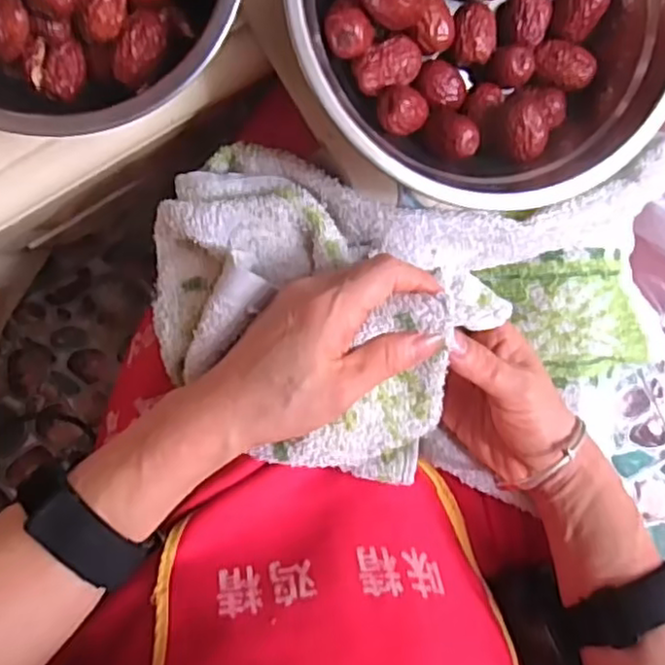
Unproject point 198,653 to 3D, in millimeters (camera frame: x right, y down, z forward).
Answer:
(-62, 149, 318)

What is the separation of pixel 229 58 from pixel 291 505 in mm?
241

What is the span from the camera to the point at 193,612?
0.33 metres

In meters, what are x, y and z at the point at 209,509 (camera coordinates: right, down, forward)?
(-0.065, 0.094, 0.362)

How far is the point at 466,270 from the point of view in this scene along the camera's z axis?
37.2 centimetres

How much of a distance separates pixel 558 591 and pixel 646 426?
1.887 feet

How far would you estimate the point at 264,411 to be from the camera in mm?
305

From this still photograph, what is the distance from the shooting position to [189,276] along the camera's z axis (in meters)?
0.36

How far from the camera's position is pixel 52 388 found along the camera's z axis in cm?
75.3

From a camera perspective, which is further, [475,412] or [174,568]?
[475,412]

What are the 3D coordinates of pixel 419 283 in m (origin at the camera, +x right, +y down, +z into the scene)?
(0.042, -0.024, 0.320)

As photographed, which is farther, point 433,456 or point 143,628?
point 433,456

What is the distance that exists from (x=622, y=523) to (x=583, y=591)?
0.04 metres

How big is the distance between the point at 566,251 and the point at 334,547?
20.7cm

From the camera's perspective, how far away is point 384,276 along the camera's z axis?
311 millimetres

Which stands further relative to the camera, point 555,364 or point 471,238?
point 555,364

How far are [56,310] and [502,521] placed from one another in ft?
1.77

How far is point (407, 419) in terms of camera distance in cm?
35.2

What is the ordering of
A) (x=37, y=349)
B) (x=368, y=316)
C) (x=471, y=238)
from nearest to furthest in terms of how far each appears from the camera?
(x=368, y=316), (x=471, y=238), (x=37, y=349)

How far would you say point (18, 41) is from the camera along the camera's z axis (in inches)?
11.63

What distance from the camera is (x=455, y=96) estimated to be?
0.33 m

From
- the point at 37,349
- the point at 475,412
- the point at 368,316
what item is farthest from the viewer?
the point at 37,349

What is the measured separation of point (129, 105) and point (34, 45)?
0.07 metres
